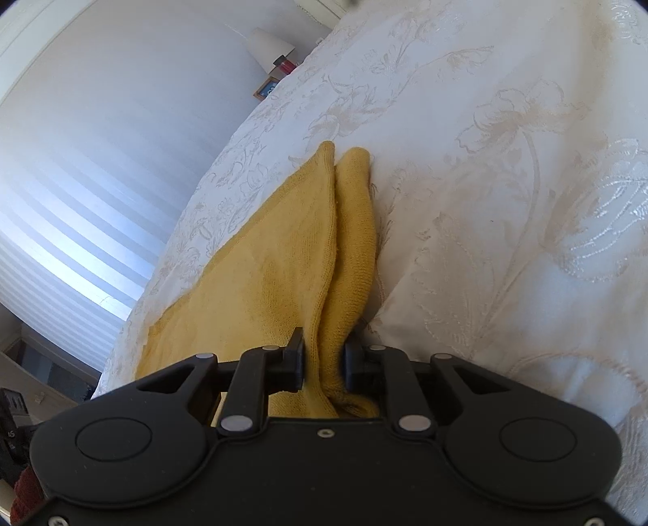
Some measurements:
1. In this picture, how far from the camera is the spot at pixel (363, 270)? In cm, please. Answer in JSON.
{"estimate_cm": 12.9}
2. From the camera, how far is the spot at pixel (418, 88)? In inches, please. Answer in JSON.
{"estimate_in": 7.3}
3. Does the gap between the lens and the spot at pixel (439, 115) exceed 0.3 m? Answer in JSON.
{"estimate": false}
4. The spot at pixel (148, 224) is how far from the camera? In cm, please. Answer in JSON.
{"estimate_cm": 129.4}
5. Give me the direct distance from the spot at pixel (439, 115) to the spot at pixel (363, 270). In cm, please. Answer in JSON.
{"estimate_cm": 10.9}
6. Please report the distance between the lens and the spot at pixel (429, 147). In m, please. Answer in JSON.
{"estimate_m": 0.150}
